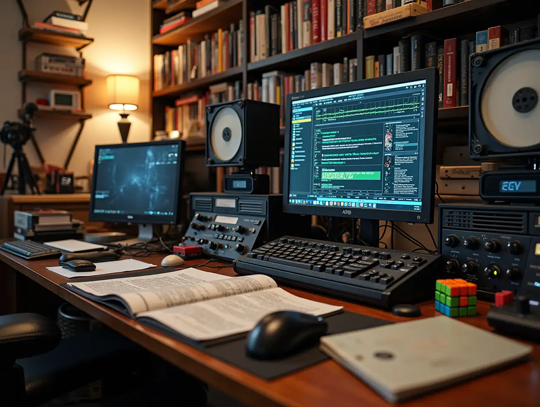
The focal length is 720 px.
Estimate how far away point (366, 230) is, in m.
1.446
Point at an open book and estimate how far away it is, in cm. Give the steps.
Location: (198, 300)
Edges: (66, 285), (339, 309)
Apparent span = sqrt((339 - 66)^2 + (309 - 285)^2) = 274 px
Real span: about 42.1 cm
Distance from the camera = focal length * real span / apparent span = 720 * 42.1 / 274 = 110.6 cm
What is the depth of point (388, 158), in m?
1.344
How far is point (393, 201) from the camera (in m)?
1.331
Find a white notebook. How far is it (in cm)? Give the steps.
Location: (421, 355)
Edges: (324, 351), (531, 350)
Apparent span = sqrt((531 - 324)^2 + (351 - 350)^2) = 207 px
Real span: about 25.0 cm
Distance from the camera = focal length * real span / apparent span = 720 * 25.0 / 207 = 87.0 cm
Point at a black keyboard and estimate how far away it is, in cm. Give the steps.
Location: (346, 270)
Edges: (234, 260), (433, 281)
Apparent span = sqrt((433 - 234)^2 + (281 - 260)^2) = 200 px
Real span: about 33.3 cm
Distance from the camera = focal length * real span / apparent span = 720 * 33.3 / 200 = 119.9 cm
